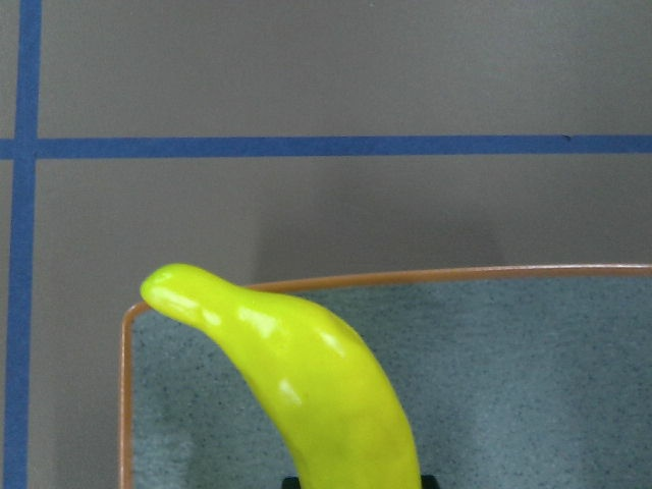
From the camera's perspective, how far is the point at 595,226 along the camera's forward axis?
24.5 centimetres

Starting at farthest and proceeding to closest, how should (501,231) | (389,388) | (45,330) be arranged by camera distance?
(501,231) > (45,330) > (389,388)

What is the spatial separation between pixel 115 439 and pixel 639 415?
0.713 ft

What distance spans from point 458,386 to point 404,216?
0.089 meters

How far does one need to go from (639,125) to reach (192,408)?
0.263 m

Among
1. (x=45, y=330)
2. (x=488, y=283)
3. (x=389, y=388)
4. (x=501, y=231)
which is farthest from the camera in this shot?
(x=501, y=231)

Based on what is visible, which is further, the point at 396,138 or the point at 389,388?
the point at 396,138

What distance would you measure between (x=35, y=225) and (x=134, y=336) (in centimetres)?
10.1

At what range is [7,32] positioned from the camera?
228 millimetres

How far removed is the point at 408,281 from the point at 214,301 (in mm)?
69

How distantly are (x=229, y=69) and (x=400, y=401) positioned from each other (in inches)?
6.90

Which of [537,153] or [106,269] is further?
[537,153]

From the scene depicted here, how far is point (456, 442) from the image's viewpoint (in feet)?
0.587

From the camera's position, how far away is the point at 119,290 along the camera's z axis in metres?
0.219

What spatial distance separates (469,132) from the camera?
0.244 meters

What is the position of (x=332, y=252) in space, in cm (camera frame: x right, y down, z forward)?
(0.3, 0.3, 23.1)

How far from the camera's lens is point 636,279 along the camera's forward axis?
0.572 ft

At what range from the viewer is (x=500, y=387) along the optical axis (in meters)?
0.180

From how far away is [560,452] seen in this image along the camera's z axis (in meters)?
0.179

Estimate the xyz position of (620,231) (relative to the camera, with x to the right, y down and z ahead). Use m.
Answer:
(0.154, -0.008, 0.246)

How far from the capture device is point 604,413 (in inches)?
7.06

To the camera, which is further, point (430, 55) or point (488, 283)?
point (430, 55)

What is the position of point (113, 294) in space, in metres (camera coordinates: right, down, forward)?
(-0.098, 0.022, 0.219)
